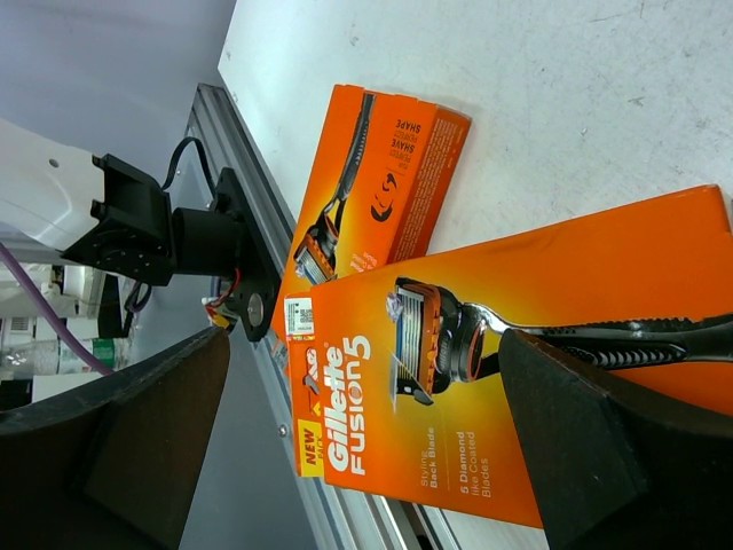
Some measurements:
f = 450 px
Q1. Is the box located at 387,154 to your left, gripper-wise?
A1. No.

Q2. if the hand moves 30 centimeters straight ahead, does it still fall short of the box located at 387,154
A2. No.

